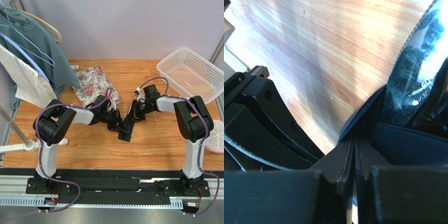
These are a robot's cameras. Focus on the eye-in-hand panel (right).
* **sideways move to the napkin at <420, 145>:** right: 32 millimetres
